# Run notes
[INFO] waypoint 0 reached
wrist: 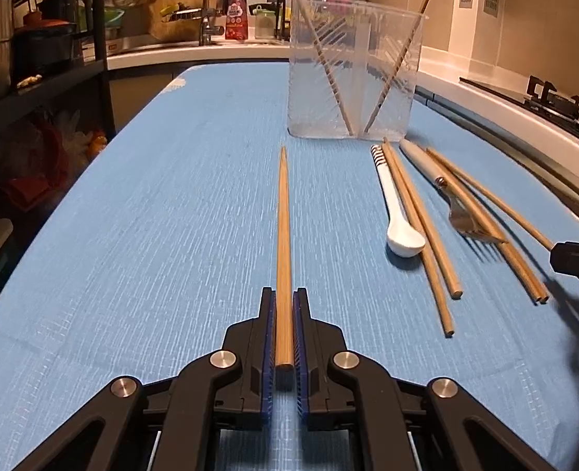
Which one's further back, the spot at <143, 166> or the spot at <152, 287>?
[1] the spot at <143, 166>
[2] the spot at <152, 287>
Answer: 1
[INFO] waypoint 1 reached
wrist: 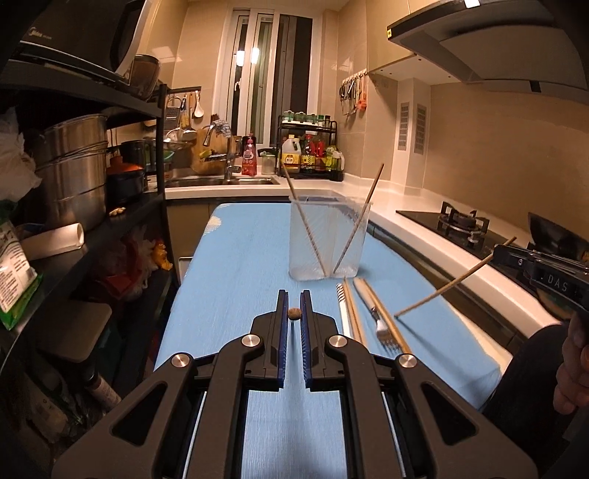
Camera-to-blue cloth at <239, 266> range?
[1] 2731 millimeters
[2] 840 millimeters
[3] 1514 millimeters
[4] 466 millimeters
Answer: 4
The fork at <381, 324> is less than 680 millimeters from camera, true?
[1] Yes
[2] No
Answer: 1
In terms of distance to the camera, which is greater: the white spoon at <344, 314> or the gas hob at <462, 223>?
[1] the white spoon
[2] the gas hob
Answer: 2
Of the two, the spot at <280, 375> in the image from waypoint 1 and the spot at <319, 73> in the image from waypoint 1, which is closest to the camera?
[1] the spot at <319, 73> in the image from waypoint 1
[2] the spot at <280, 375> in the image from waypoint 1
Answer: 2
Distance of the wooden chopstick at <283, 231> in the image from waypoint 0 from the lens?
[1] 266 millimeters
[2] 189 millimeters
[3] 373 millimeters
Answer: 2
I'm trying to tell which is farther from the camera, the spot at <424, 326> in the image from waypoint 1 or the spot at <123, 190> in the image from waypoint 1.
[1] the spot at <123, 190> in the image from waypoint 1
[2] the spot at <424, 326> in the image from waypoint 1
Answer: 1
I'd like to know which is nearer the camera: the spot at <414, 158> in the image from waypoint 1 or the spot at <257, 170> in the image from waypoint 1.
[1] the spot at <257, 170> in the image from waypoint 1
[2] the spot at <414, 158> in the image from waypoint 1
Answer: 2
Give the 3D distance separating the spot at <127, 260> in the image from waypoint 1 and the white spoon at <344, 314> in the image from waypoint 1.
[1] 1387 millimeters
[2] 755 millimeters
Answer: 2
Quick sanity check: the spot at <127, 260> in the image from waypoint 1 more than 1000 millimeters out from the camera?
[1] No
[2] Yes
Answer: 1
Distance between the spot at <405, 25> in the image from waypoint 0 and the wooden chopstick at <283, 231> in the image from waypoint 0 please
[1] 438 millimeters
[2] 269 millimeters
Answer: 2
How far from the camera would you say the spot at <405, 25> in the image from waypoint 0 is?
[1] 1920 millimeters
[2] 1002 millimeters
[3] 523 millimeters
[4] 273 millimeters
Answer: 4
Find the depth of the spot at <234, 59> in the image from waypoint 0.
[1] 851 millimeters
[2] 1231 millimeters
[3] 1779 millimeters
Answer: 1
